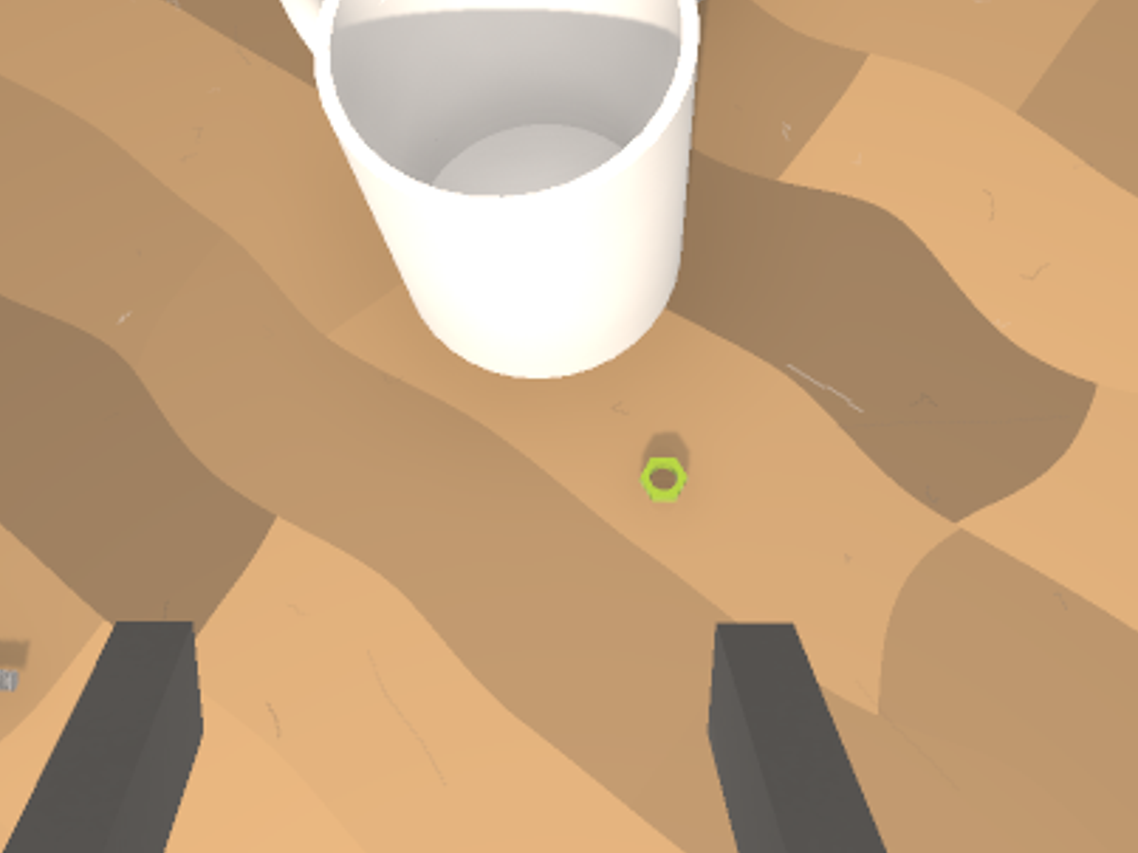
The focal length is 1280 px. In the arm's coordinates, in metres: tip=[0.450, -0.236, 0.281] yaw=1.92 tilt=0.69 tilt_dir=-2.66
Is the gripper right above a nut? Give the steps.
Nut: pixel (662, 464)
Spot straight below the gripper: (573, 746)
Gap right in the picture ~ 0.022 m
Gap up in the picture ~ 0.064 m
Picture right, in the arm's axes = (cos(yaw), sin(yaw)) = (cos(1.92), sin(1.92)) = (-0.342, 0.940)
Picture up, in the arm's axes = (-sin(yaw), cos(yaw)) = (-0.940, -0.342)
Move = gap right * picture right + gap up * picture up = 0.022 * (-0.342, 0.940) + 0.064 * (-0.940, -0.342) = (-0.068, -0.001) m
Goal = tip + move = (0.450, -0.236) + (-0.068, -0.001) = (0.382, -0.237) m
Length of the move = sqrt((-0.068)**2 + (-0.001)**2) = 0.068 m
Lined up (within 0.02 m)? 0.068 >= 0.02, so no
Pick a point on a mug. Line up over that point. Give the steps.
Mug: pixel (504, 97)
Spot straight below the gripper: (573, 746)
Gap right in the picture ~ -0.013 m
Gap up in the picture ~ 0.156 m
Picture right, in the arm's axes = (cos(yaw), sin(yaw)) = (cos(1.92), sin(1.92)) = (-0.342, 0.940)
Picture up, in the arm's axes = (-sin(yaw), cos(yaw)) = (-0.940, -0.342)
Move = gap right * picture right + gap up * picture up = -0.013 * (-0.342, 0.940) + 0.156 * (-0.940, -0.342) = (-0.142, -0.066) m
Goal = tip + move = (0.450, -0.236) + (-0.142, -0.066) = (0.308, -0.302) m
Length of the move = sqrt((-0.142)**2 + (-0.066)**2) = 0.157 m
Lined up to begin with (within 0.02 m)? 0.157 >= 0.02, so no
